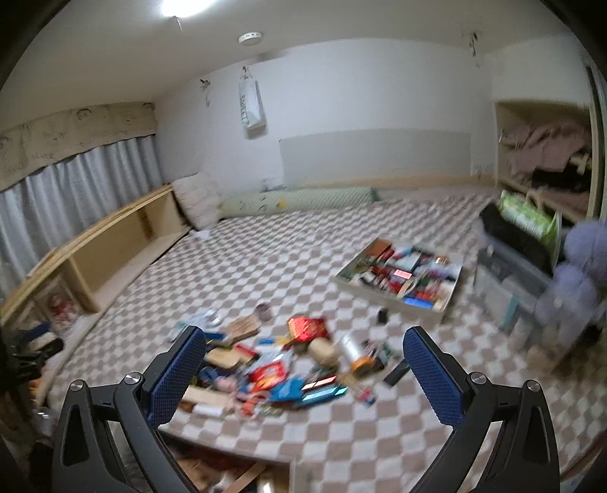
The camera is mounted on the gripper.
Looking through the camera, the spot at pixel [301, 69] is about 971 mm away.
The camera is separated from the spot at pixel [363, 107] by 1057 mm.
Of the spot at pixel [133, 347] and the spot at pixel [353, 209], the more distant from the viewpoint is the spot at pixel [353, 209].
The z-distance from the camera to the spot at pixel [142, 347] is 523 mm.
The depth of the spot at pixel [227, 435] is 319 mm.
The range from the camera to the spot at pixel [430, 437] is 257 mm.
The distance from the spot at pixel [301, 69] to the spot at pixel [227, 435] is 1524 mm.
